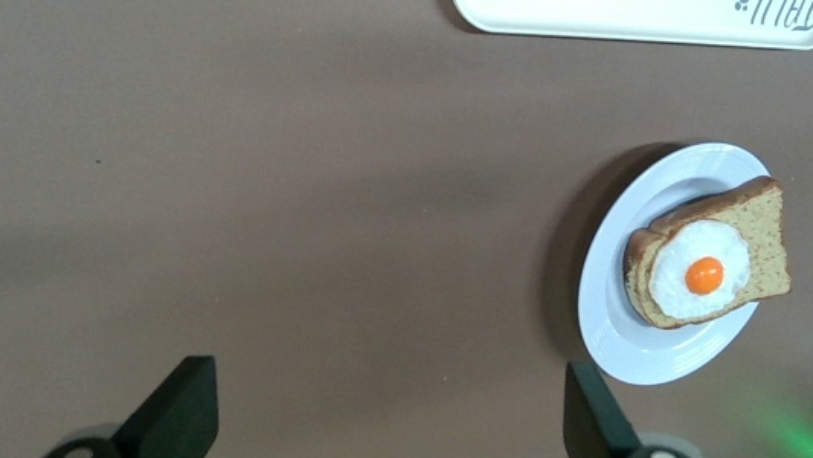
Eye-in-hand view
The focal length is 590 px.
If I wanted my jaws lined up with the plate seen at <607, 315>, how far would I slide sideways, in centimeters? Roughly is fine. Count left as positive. -16
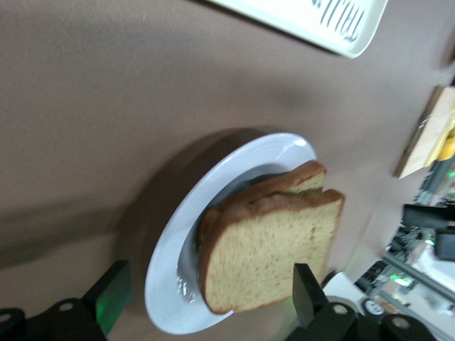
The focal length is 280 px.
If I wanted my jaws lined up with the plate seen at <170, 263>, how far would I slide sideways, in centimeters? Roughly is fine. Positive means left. 3
